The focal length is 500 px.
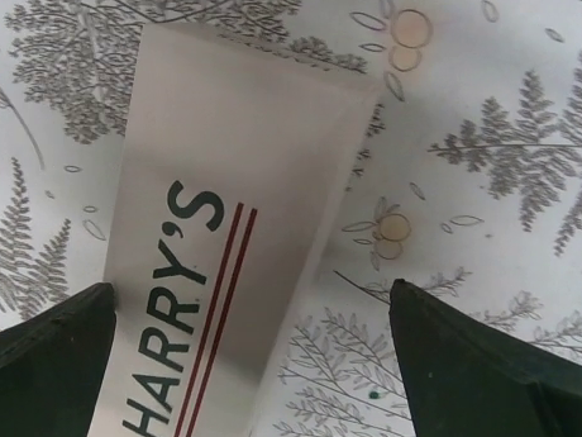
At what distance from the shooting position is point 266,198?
0.124 metres

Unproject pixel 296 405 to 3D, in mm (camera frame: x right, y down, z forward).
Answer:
(2, 75, 198)

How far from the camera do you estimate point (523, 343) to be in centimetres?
9.9

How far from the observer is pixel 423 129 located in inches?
5.95

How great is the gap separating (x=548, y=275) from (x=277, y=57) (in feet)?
0.369

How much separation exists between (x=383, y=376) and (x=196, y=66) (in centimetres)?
13.1

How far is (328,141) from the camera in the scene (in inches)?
4.61

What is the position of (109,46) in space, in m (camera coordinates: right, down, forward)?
(-0.057, -0.054, 0.152)

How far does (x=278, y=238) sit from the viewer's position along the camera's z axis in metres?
0.128

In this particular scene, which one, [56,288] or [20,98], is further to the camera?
[56,288]

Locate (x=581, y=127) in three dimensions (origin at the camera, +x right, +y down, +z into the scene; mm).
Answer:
(82, -26, 146)

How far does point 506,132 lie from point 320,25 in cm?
6.2

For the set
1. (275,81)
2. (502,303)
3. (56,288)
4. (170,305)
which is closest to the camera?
(275,81)

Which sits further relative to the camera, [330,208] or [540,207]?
[540,207]

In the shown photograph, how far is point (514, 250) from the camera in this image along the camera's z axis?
162 mm

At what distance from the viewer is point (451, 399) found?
0.105 meters

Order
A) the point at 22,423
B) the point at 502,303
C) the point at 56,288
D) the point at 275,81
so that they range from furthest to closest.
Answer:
the point at 56,288
the point at 502,303
the point at 275,81
the point at 22,423

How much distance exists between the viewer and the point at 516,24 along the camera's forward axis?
13.8cm

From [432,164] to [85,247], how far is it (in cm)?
12.6

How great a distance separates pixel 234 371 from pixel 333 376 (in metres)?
0.057

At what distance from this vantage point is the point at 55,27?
0.497 ft

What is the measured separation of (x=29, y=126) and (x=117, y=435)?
0.363ft

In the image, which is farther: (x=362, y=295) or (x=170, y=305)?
(x=362, y=295)
